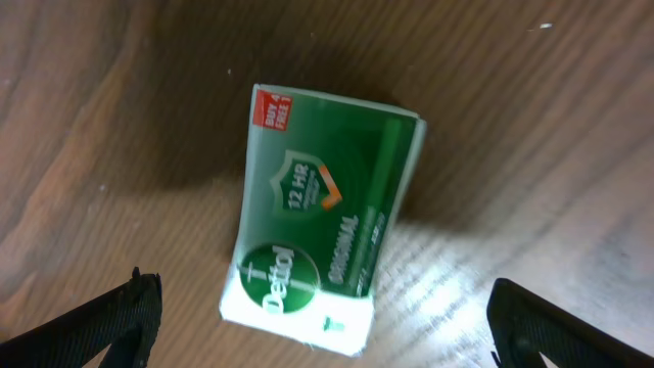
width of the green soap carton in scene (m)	0.05
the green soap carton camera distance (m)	0.10
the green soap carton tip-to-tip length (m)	0.08
